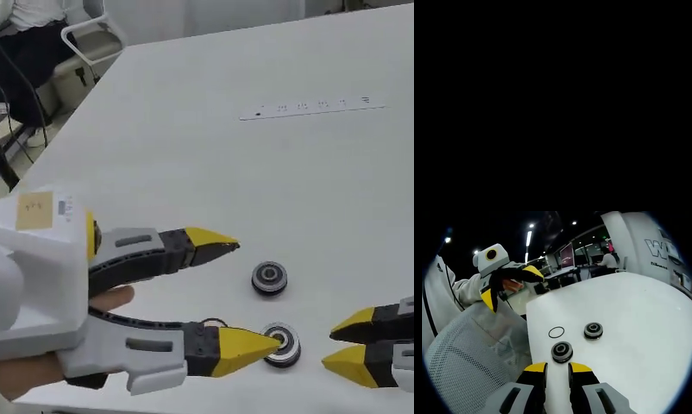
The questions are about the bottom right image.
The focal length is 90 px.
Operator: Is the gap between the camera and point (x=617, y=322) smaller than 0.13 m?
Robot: No.
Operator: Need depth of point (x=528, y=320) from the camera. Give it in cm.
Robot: The camera is 34.6 cm from point (x=528, y=320).
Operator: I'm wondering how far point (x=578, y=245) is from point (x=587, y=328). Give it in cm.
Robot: I'd say 462.6 cm.
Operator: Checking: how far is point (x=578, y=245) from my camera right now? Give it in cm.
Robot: About 311.8 cm.
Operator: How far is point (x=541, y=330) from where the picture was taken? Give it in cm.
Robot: Roughly 26.3 cm from the viewpoint.
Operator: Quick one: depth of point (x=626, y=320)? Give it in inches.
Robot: It's about 7.5 in away.
